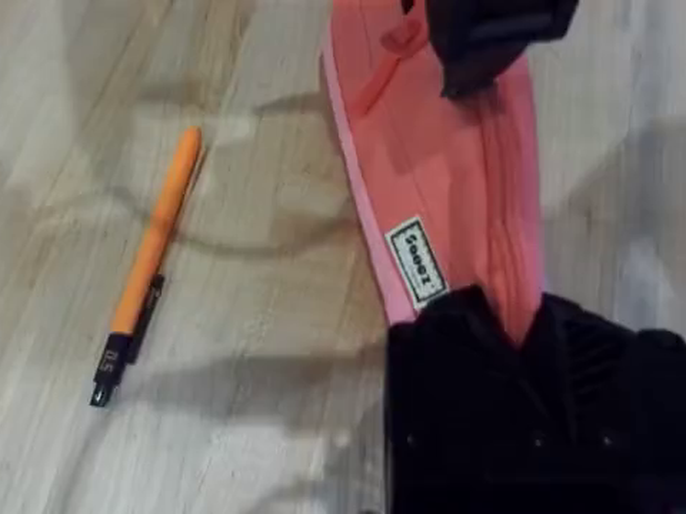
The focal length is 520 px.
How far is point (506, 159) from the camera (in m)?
0.196
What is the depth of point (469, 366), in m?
0.131
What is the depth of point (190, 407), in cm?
23.9
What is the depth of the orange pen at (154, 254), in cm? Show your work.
True span ~ 14.2 cm
Opposite edges: (100, 406), (199, 134)
Span in pixels = sqrt((199 - 100)**2 + (406 - 134)**2) = 289 px
Depth = focal length * true span / span in pixels = 520 * 14.2 / 289 = 25.6 cm
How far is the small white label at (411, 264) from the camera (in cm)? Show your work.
True span ~ 1.7 cm
Opposite edges: (399, 270), (433, 256)
Span in pixels = sqrt((433 - 399)**2 + (270 - 256)**2) = 37 px
Depth = focal length * true span / span in pixels = 520 * 1.7 / 37 = 23.9 cm
